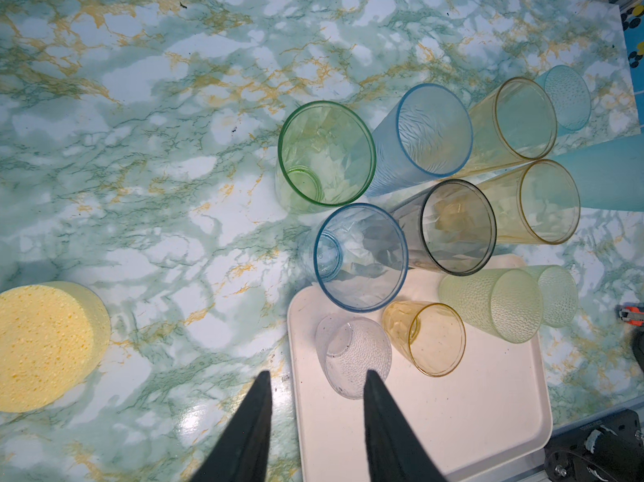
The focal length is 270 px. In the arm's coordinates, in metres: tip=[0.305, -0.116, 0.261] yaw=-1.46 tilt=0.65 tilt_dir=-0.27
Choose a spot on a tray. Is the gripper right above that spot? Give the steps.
Tray: at (478, 416)
Going straight down, the gripper lands at: (258, 300)
Error right in the picture ≈ 0.309 m
Error up in the picture ≈ -0.163 m
Picture right, in the arm's axes = (cos(yaw), sin(yaw)) = (cos(-1.46), sin(-1.46)) = (0.111, -0.994)
Picture up, in the arm's axes = (-sin(yaw), cos(yaw)) = (0.994, 0.111)
Move = error right × picture right + error up × picture up = 0.309 × (0.111, -0.994) + (-0.163) × (0.994, 0.111) = (-0.128, -0.325) m
New position = tip + move = (0.305, -0.116) + (-0.128, -0.325) = (0.177, -0.441) m
Length of the move = √((-0.128)² + (-0.325)²) = 0.349 m
Lined up (within 0.02 m)? 0.349 ≥ 0.02, so no
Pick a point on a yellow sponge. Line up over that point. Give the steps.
Yellow sponge: at (30, 344)
Going straight down, the gripper lands at: (258, 300)
Error right in the picture ≈ -0.203 m
Error up in the picture ≈ -0.026 m
Picture right, in the arm's axes = (cos(yaw), sin(yaw)) = (cos(-1.46), sin(-1.46)) = (0.111, -0.994)
Picture up, in the arm's axes = (-sin(yaw), cos(yaw)) = (0.994, 0.111)
Move = error right × picture right + error up × picture up = -0.203 × (0.111, -0.994) + (-0.026) × (0.994, 0.111) = (-0.048, 0.199) m
New position = tip + move = (0.305, -0.116) + (-0.048, 0.199) = (0.257, 0.083) m
Length of the move = √((-0.048)² + 0.199²) = 0.205 m
Lined up before the move (within 0.02 m)? 0.205 ≥ 0.02, so no
